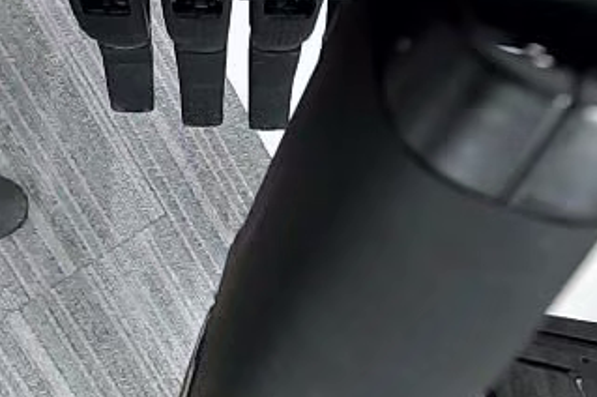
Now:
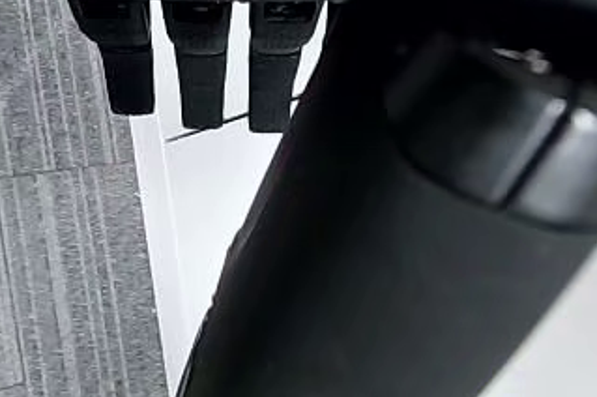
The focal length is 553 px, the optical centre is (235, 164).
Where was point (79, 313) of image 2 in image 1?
[187, 144]
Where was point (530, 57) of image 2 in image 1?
on the gripper
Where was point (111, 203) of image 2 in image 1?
hidden
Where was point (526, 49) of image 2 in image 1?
on the gripper
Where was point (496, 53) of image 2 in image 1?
on the gripper
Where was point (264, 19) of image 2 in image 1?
on the gripper
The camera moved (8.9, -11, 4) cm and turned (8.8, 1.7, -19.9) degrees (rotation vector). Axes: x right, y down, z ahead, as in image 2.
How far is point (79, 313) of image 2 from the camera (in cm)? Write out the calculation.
Same point in image 1: (187, 144)
Lens distortion: small
Corrected for the turn = (187, 144) rotated by (-8.8, -1.7, 19.9) degrees = (166, 209)
Shift in y = 209 - 313 = -104 px
Pixels from centre = 209 - 164 = 45 px
Depth = (focal length * move down - pixels from centre * move ahead) / shift = (553 * (-11) - 45 * 4) / (-104) = (-6083 - 180) / (-104) = -6263 / (-104) = 60.2 cm
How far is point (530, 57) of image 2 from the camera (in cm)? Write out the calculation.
Same point in image 1: it moves with the camera, so can't triangulate
Depth ~ 4.0 cm
